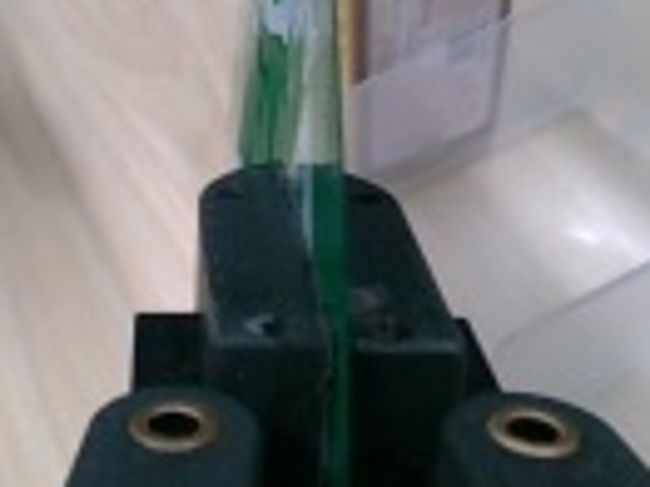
Prompt: For the log: distance between the point at x=439, y=7 and the point at x=37, y=106? [cm]
Response: 18.1 cm

Prompt: For the log: distance between the point at x=151, y=181 and the point at x=538, y=57? [cm]
Response: 14.9 cm

Prompt: For the log: distance between the point at x=81, y=236 and the point at x=647, y=2? [cm]
Response: 21.6 cm

Prompt: Guess how far the point at x=151, y=181 is from the lens. [cm]
Response: 40.9 cm

Prompt: The point at x=37, y=106 vs the point at x=439, y=7: is the first one nearer the camera?
Response: no

Prompt: what depth is the point at x=538, y=57 at
[cm]
Response: 39.1 cm

Prompt: is the camera less than 30 cm away from the point at x=647, y=2
Response: no

Prompt: Compute the depth of the point at x=81, y=236 in camera coordinates. [cm]
Response: 39.3 cm

